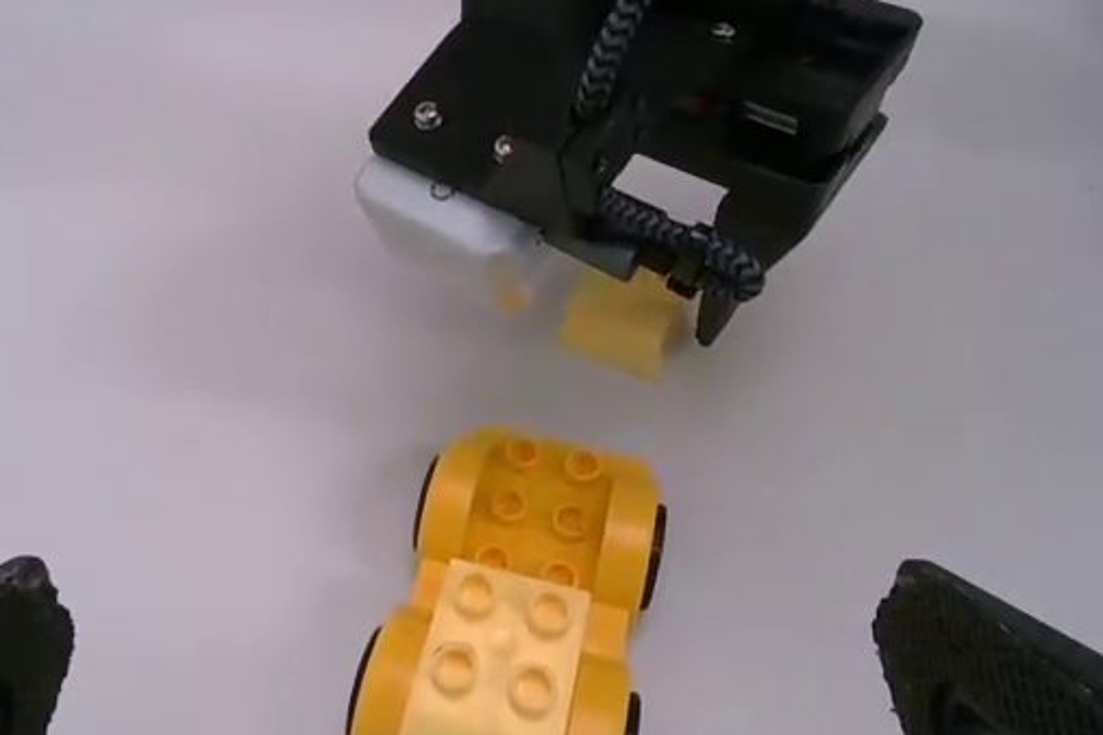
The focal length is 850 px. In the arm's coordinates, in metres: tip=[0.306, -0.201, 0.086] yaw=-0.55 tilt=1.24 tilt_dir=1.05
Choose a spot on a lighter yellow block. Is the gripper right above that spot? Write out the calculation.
Lighter yellow block: at (492, 694)
Where the gripper would land: below the picture
Offset right in the picture ≈ -0.002 m
Offset up in the picture ≈ 0.020 m
Picture right, in the arm's axes = (cos(yaw), sin(yaw)) = (cos(-0.55), sin(-0.55)) = (0.853, -0.523)
Picture up, in the arm's axes = (-sin(yaw), cos(yaw)) = (0.523, 0.853)
Move = offset right × picture right + offset up × picture up = -0.002 × (0.853, -0.523) + 0.020 × (0.523, 0.853) = (0.009, 0.018) m
Target = tip + move = (0.306, -0.201) + (0.009, 0.018) = (0.315, -0.183) m
Distance to move = √(0.009² + 0.018²) = 0.02012 m
Lined up (within 0.02 m)? 0.02012 ≥ 0.02, so no
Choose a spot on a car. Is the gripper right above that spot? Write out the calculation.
Car: at (564, 516)
Where the gripper would land: below the picture
Offset right in the picture ≈ 0.016 m
Offset up in the picture ≈ 0.070 m
Picture right, in the arm's axes = (cos(yaw), sin(yaw)) = (cos(-0.55), sin(-0.55)) = (0.853, -0.523)
Picture up, in the arm's axes = (-sin(yaw), cos(yaw)) = (0.523, 0.853)
Move = offset right × picture right + offset up × picture up = 0.016 × (0.853, -0.523) + 0.070 × (0.523, 0.853) = (0.050, 0.051) m
Target = tip + move = (0.306, -0.201) + (0.050, 0.051) = (0.356, -0.150) m
Distance to move = √(0.050² + 0.051²) = 0.071 m
Lined up (within 0.02 m)? 0.071 ≥ 0.02, so no
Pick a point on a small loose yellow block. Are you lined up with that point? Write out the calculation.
Small loose yellow block: at (618, 325)
Where the gripper would land: below the picture
Offset right in the picture ≈ 0.038 m
Offset up in the picture ≈ 0.136 m
Picture right, in the arm's axes = (cos(yaw), sin(yaw)) = (cos(-0.55), sin(-0.55)) = (0.853, -0.523)
Picture up, in the arm's axes = (-sin(yaw), cos(yaw)) = (0.523, 0.853)
Move = offset right × picture right + offset up × picture up = 0.038 × (0.853, -0.523) + 0.136 × (0.523, 0.853) = (0.104, 0.096) m
Target = tip + move = (0.306, -0.201) + (0.104, 0.096) = (0.410, -0.105) m
Distance to move = √(0.104² + 0.096²) = 0.142 m
Lined up (within 0.02 m)? 0.142 ≥ 0.02, so no
